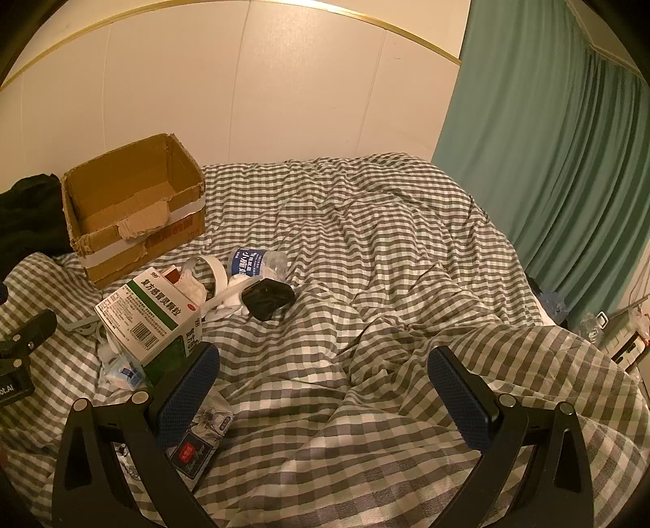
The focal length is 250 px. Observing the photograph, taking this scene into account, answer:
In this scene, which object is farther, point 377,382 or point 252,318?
point 252,318

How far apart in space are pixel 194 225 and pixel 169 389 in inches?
17.17

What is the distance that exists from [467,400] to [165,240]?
46.4 centimetres

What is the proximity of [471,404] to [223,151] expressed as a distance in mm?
752

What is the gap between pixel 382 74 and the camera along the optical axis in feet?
1.977

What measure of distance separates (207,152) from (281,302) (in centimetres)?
52.8

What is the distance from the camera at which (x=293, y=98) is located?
0.583m

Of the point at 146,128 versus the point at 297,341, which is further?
the point at 146,128

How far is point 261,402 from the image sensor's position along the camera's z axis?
0.648ft

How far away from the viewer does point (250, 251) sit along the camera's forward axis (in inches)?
14.74

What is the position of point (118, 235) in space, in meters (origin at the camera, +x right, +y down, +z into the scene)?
(-0.294, -0.053, 0.266)

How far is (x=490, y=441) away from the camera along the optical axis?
50mm

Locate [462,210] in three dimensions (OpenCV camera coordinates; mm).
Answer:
(366, -162, 579)

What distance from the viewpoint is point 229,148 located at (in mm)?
616

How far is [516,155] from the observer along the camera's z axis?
1178 millimetres

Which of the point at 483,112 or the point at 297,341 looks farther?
the point at 483,112

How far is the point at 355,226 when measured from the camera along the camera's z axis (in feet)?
1.727

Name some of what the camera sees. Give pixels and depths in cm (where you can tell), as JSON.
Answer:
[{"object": "green curtain", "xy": [549, 163]}, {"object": "green-and-white medicine box", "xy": [150, 321], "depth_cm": 14.7}, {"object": "tape roll", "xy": [215, 270], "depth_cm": 32.2}, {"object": "water bottle", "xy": [256, 262]}, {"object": "dark patterned packet", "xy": [199, 443], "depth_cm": 15.0}, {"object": "black pouch", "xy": [268, 299], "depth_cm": 33.3}]
